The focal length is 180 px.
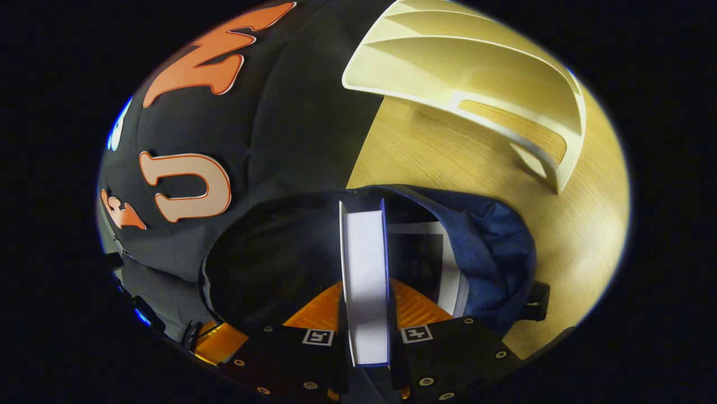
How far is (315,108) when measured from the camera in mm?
368

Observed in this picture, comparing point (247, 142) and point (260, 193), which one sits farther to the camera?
point (260, 193)

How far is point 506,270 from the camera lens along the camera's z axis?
0.132 metres

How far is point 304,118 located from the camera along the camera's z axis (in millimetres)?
375

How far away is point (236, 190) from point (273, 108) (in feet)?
0.919

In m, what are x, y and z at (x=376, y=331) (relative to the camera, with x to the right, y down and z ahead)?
(0.012, 0.103, 0.100)

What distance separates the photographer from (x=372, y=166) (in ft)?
1.545

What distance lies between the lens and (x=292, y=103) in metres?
0.331

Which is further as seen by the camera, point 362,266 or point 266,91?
point 266,91

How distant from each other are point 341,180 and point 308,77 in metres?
0.388

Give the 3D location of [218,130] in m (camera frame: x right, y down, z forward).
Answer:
(-0.321, -0.196, 0.278)

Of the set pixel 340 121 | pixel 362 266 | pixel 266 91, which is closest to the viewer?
pixel 362 266

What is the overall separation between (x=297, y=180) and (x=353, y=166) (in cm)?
18.9

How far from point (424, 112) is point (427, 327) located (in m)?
0.383

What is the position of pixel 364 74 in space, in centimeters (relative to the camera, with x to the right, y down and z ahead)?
(0.7, -18.9, 16.8)

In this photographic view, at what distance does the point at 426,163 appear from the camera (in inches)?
12.01

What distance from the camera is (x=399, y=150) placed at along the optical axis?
1.231 ft

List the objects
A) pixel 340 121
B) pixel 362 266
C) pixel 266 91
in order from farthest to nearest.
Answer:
pixel 340 121, pixel 266 91, pixel 362 266

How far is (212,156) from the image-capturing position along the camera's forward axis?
31.3cm

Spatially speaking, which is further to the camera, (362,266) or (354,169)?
(354,169)

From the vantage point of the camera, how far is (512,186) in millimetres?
165

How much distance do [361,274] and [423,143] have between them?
0.296 m

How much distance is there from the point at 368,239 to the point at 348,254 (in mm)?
19
